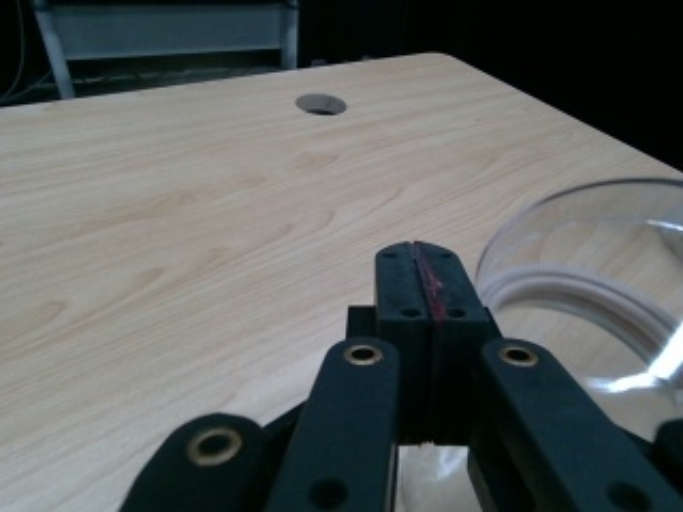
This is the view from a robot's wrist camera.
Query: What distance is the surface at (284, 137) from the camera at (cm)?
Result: 39.4 cm
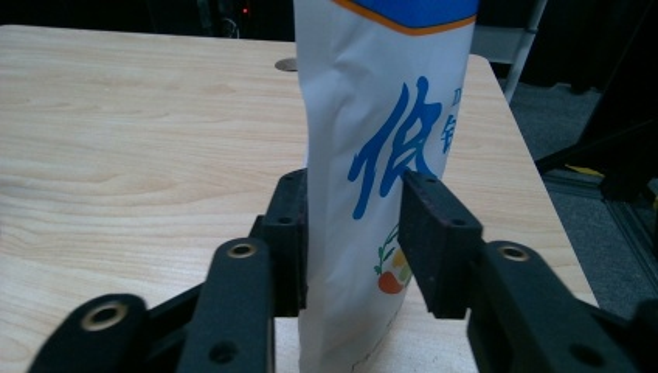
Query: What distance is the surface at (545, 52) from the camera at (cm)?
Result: 166.5 cm
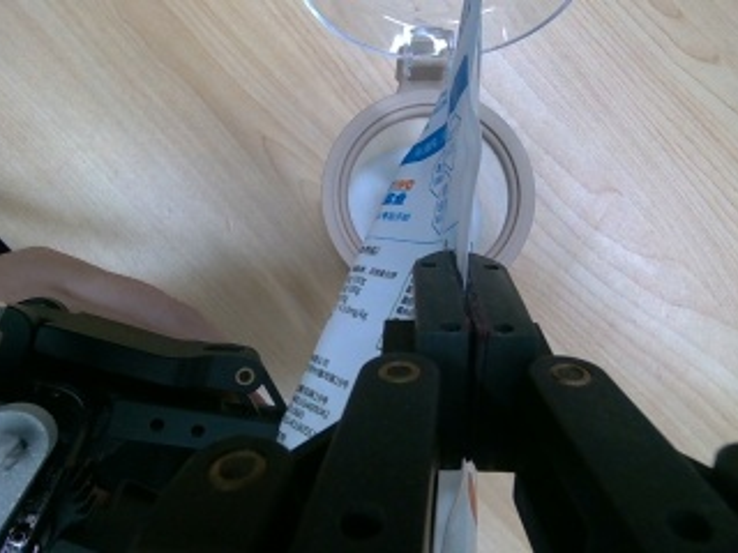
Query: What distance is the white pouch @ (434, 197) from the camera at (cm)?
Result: 14.2 cm
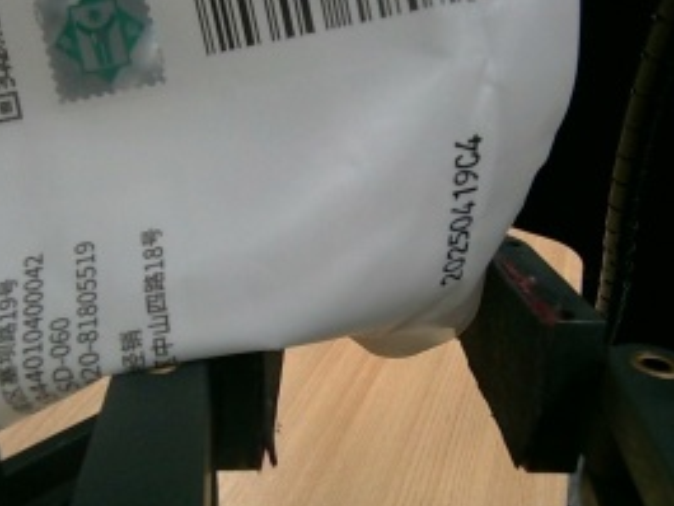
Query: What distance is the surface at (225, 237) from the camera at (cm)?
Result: 6.6 cm
